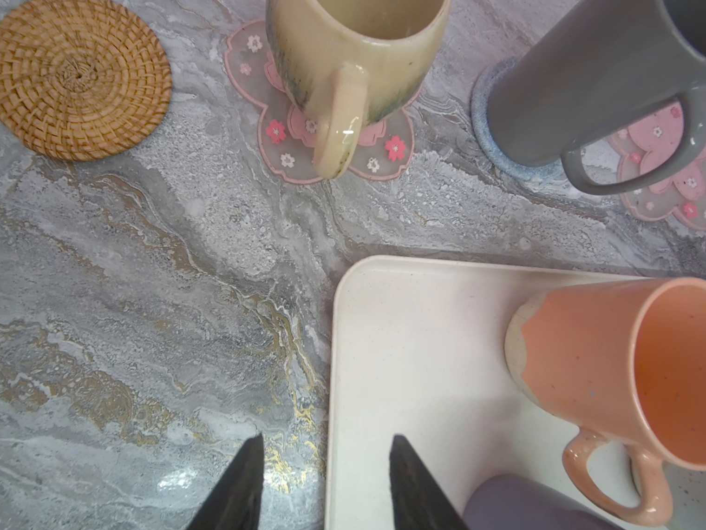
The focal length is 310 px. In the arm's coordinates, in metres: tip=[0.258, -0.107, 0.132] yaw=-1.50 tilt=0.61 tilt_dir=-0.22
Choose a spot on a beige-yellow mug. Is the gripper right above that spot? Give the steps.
Beige-yellow mug: pixel (353, 51)
Going straight down, the gripper lands at: (288, 374)
Error right in the image ≈ 0.022 m
Error up in the image ≈ 0.157 m
Image right, in the arm's axes = (cos(yaw), sin(yaw)) = (cos(-1.50), sin(-1.50)) = (0.071, -0.997)
Image up, in the arm's axes = (-sin(yaw), cos(yaw)) = (0.997, 0.071)
Move = error right × image right + error up × image up = 0.022 × (0.071, -0.997) + 0.157 × (0.997, 0.071) = (0.158, -0.011) m
Target = tip + move = (0.258, -0.107) + (0.158, -0.011) = (0.416, -0.118) m
Length of the move = √(0.158² + (-0.011)²) = 0.158 m
Lined up (within 0.02 m)? 0.158 ≥ 0.02, so no
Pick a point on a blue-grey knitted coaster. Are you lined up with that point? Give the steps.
Blue-grey knitted coaster: pixel (527, 173)
Going straight down, the gripper lands at: (288, 374)
Error right in the image ≈ 0.199 m
Error up in the image ≈ 0.148 m
Image right, in the arm's axes = (cos(yaw), sin(yaw)) = (cos(-1.50), sin(-1.50)) = (0.071, -0.997)
Image up, in the arm's axes = (-sin(yaw), cos(yaw)) = (0.997, 0.071)
Move = error right × image right + error up × image up = 0.199 × (0.071, -0.997) + 0.148 × (0.997, 0.071) = (0.162, -0.188) m
Target = tip + move = (0.258, -0.107) + (0.162, -0.188) = (0.420, -0.295) m
Length of the move = √(0.162² + (-0.188)²) = 0.248 m
Lined up (within 0.02 m)? 0.248 ≥ 0.02, so no
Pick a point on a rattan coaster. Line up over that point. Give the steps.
Rattan coaster: pixel (75, 66)
Going straight down, the gripper lands at: (288, 374)
Error right in the image ≈ -0.141 m
Error up in the image ≈ 0.187 m
Image right, in the arm's axes = (cos(yaw), sin(yaw)) = (cos(-1.50), sin(-1.50)) = (0.071, -0.997)
Image up, in the arm's axes = (-sin(yaw), cos(yaw)) = (0.997, 0.071)
Move = error right × image right + error up × image up = -0.141 × (0.071, -0.997) + 0.187 × (0.997, 0.071) = (0.176, 0.154) m
Target = tip + move = (0.258, -0.107) + (0.176, 0.154) = (0.434, 0.047) m
Length of the move = √(0.176² + 0.154²) = 0.234 m
Lined up before the move (within 0.02 m)? 0.234 ≥ 0.02, so no
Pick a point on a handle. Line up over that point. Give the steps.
Handle: pixel (694, 99)
Going straight down, the gripper lands at: (288, 374)
Error right in the image ≈ 0.197 m
Error up in the image ≈ 0.140 m
Image right, in the arm's axes = (cos(yaw), sin(yaw)) = (cos(-1.50), sin(-1.50)) = (0.071, -0.997)
Image up, in the arm's axes = (-sin(yaw), cos(yaw)) = (0.997, 0.071)
Move = error right × image right + error up × image up = 0.197 × (0.071, -0.997) + 0.140 × (0.997, 0.071) = (0.154, -0.186) m
Target = tip + move = (0.258, -0.107) + (0.154, -0.186) = (0.412, -0.293) m
Length of the move = √(0.154² + (-0.186)²) = 0.241 m
Lined up before the move (within 0.02 m)? 0.241 ≥ 0.02, so no
